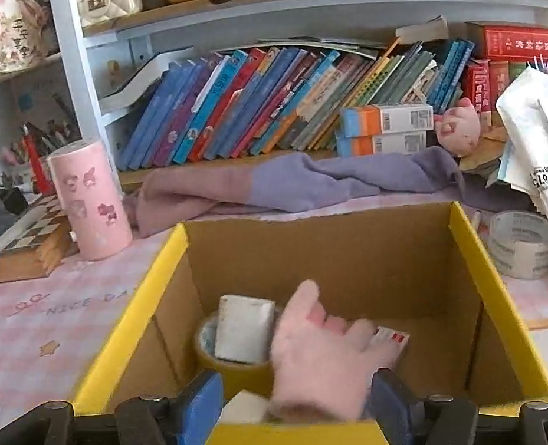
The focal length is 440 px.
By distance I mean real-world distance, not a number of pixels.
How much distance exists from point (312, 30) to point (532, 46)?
40.9 centimetres

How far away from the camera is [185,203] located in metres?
0.657

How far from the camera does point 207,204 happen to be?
0.659 metres

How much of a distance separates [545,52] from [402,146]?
335 mm

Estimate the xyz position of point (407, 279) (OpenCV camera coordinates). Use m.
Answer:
(0.116, 0.048, 0.368)

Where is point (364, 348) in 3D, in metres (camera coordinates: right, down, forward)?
(0.072, 0.100, 0.337)

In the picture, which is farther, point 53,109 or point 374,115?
point 53,109

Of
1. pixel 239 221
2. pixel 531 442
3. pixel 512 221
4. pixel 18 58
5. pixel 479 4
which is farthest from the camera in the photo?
pixel 479 4

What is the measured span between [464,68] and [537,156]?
282 mm

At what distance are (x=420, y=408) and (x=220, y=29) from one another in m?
0.871

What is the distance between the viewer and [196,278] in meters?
0.393

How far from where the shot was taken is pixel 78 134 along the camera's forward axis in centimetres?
89.7

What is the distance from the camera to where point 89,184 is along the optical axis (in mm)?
554

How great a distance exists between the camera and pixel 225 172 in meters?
0.656

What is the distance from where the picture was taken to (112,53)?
0.807 meters

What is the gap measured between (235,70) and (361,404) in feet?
1.969

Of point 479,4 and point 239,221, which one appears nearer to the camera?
point 239,221

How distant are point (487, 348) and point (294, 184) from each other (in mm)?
417

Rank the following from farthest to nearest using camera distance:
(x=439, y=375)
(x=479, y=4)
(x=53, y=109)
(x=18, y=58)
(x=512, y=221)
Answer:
(x=53, y=109), (x=479, y=4), (x=18, y=58), (x=512, y=221), (x=439, y=375)

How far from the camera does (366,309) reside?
388 mm

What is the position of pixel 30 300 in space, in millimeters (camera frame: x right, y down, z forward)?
(-330, 97, 525)

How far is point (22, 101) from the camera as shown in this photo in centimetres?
99.2

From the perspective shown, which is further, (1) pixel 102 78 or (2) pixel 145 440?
(1) pixel 102 78
